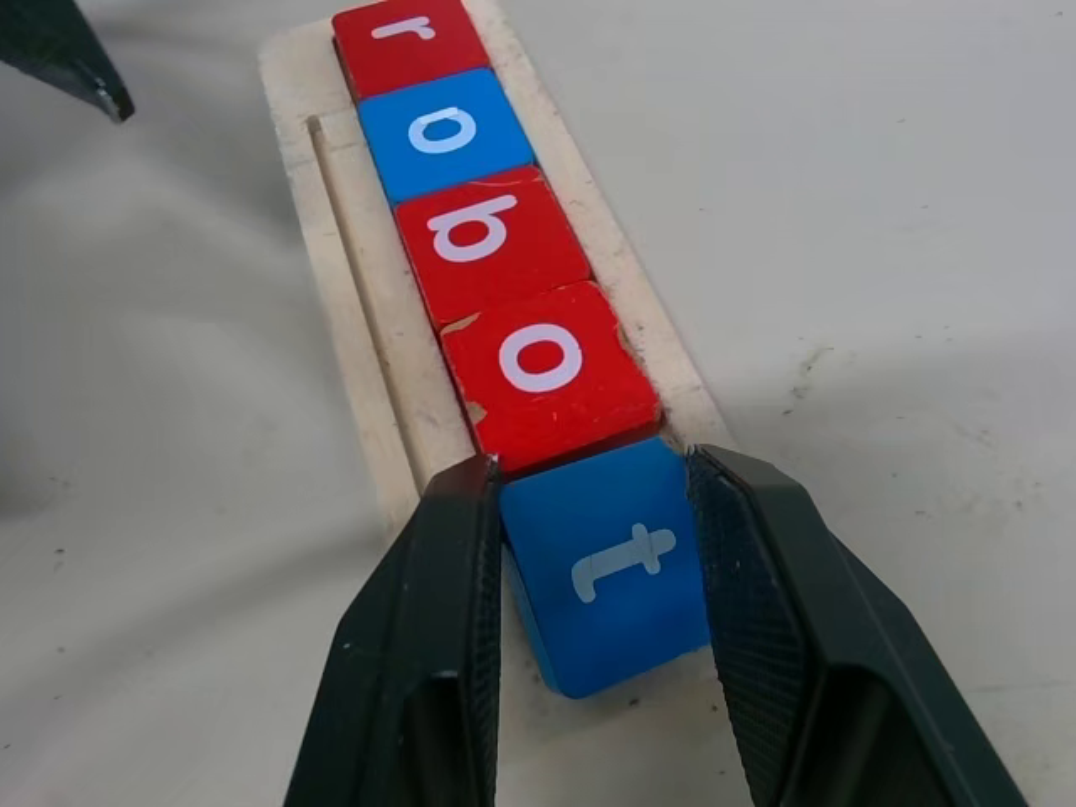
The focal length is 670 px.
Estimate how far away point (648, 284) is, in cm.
12.9
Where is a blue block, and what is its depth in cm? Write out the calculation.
Pixel: (602, 564)
Edges: (578, 461), (642, 671)
Apparent span = sqrt((642 - 578)**2 + (671 - 461)**2) = 220 px
Physical span ~ 3.1 cm
Depth = focal length * physical span / apparent span = 670 * 3.1 / 220 = 9.4 cm
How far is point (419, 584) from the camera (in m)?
0.067
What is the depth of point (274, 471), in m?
0.118
